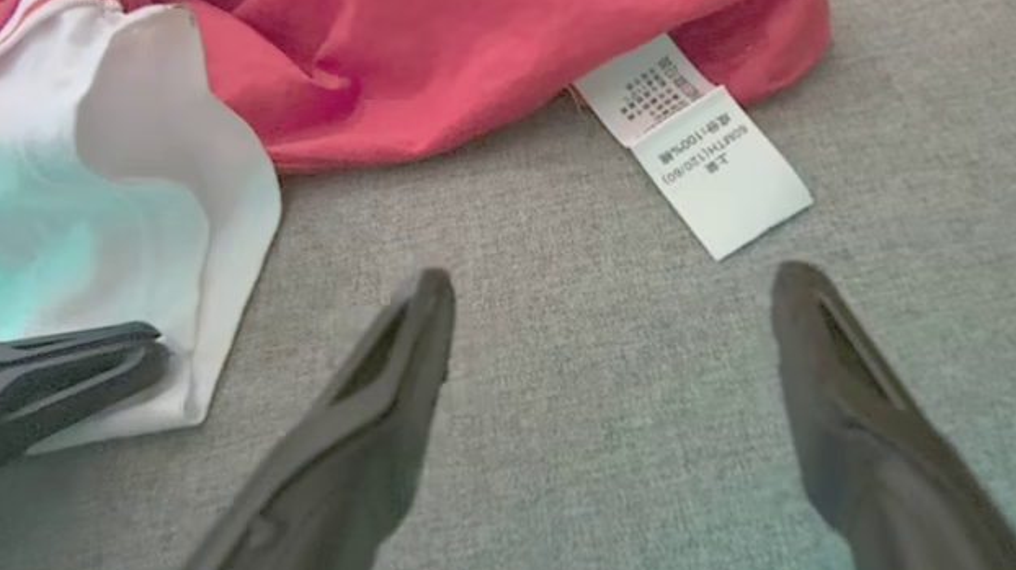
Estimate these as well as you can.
From the image, the width of the white label at pixel (726,180) is estimated at 25 mm.
The garment at pixel (7,183) and the white label at pixel (726,180) are 161 mm apart.
Along the camera's viewing axis, the white label at pixel (726,180) is 171 mm out.
